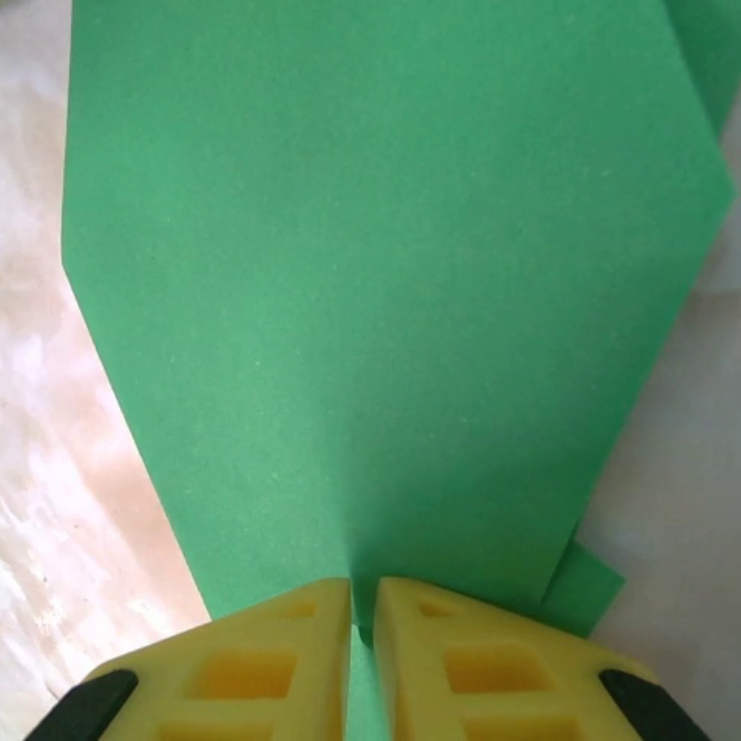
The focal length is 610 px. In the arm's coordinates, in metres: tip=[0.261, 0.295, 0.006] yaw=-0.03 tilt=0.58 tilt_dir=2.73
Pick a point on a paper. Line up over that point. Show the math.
Paper: at (383, 278)
Where the gripper would land: (372, 606)
Gap right in the picture ≈ 0.004 m
Gap up in the picture ≈ 0.050 m
Picture right, in the arm's axes = (cos(yaw), sin(yaw)) = (cos(-0.03), sin(-0.03)) = (1.000, -0.030)
Picture up, in the arm's axes = (-sin(yaw), cos(yaw)) = (0.030, 1.000)
Move = gap right * picture right + gap up * picture up = 0.004 * (1.000, -0.030) + 0.050 * (0.030, 1.000) = (0.005, 0.050) m
Target = tip + move = (0.261, 0.295) + (0.005, 0.050) = (0.266, 0.345) m
Distance to move = sqrt(0.005^2 + 0.050^2) = 0.050 m
Lined up before the move (within 0.02 m)? 0.050 >= 0.02, so no
